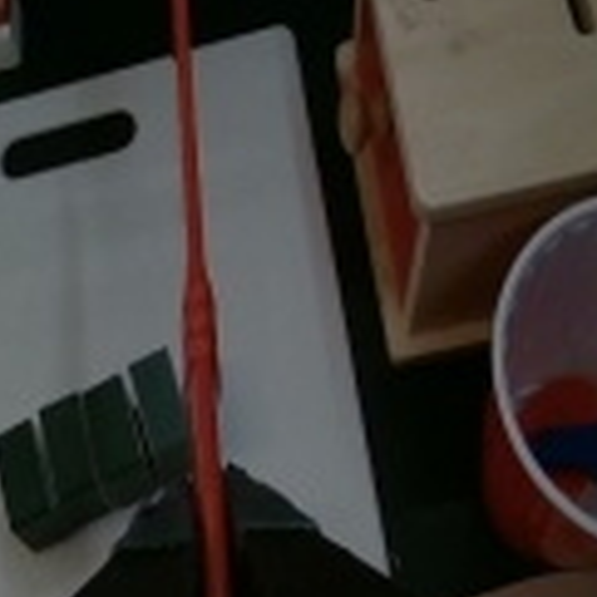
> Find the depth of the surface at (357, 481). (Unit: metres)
0.374 metres.
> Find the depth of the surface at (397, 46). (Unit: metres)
0.332 metres.
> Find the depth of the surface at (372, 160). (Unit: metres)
0.425 metres.
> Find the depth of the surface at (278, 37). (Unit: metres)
0.472 metres.
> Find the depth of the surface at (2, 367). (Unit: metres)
0.395 metres.
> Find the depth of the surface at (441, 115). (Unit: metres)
0.320 metres.
